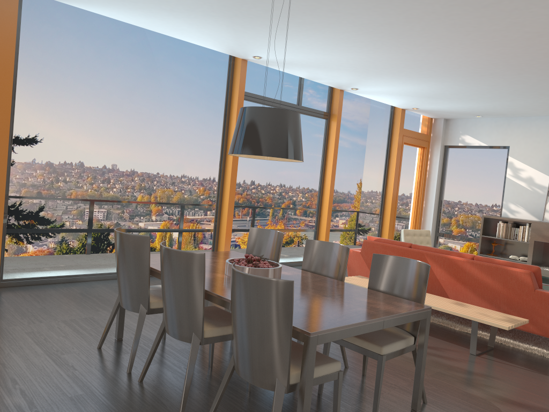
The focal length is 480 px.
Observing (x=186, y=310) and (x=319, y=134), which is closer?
(x=186, y=310)

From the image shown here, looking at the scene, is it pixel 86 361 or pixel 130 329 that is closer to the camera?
pixel 86 361

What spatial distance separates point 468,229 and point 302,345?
828 centimetres

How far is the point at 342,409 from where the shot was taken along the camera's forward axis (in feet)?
10.2

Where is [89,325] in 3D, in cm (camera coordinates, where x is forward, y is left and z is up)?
(425, 165, -110)

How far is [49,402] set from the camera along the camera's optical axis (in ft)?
9.29

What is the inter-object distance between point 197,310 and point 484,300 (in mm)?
3407

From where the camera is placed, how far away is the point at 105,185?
589 centimetres

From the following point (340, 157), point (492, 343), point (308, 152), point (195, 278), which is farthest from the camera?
point (340, 157)

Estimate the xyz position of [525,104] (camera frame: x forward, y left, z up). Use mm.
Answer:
(8172, -4317, 1666)

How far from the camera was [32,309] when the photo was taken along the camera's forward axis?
14.9 feet

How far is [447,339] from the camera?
4.85 meters

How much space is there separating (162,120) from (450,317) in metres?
4.38

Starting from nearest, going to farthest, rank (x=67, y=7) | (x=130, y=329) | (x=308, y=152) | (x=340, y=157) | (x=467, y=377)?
(x=467, y=377)
(x=130, y=329)
(x=67, y=7)
(x=308, y=152)
(x=340, y=157)

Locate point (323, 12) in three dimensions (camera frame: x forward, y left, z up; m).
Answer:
(4.72, -0.49, 1.88)

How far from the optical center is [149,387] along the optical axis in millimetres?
3150

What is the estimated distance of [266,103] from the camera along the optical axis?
747cm

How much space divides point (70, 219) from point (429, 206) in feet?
25.1

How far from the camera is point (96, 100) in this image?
571 centimetres

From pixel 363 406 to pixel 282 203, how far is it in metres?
5.00

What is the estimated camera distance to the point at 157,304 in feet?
11.5

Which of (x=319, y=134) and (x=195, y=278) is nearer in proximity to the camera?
(x=195, y=278)

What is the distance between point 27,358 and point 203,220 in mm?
3672
